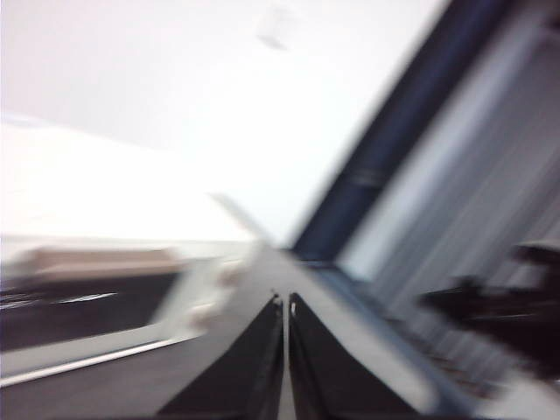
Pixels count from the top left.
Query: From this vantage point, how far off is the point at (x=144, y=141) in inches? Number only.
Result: 35.6
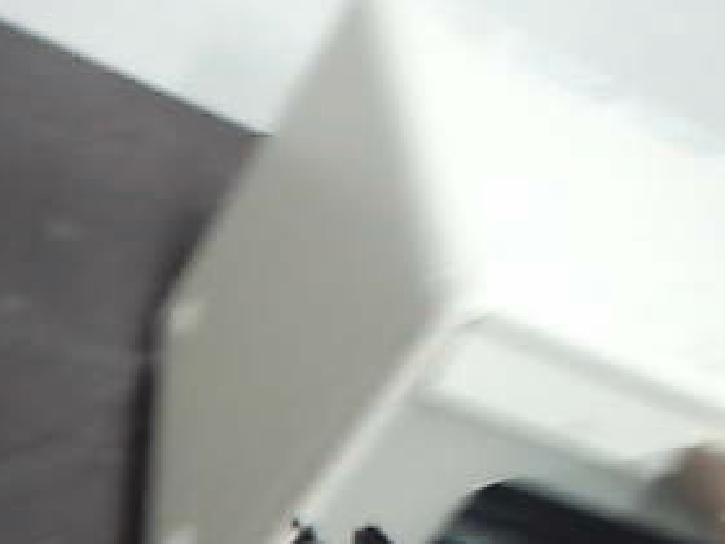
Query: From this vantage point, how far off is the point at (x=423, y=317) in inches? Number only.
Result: 10.9
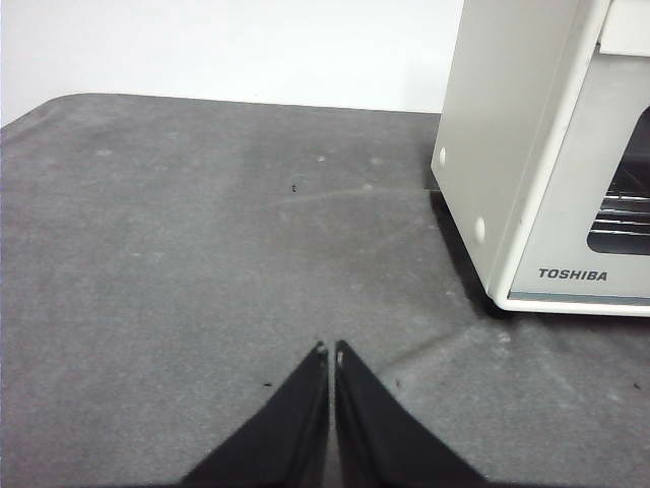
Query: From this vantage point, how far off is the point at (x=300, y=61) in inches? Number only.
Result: 25.6
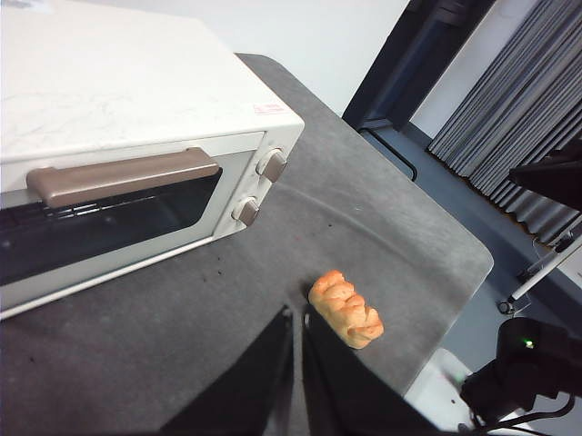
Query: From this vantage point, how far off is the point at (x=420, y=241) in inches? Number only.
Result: 32.2
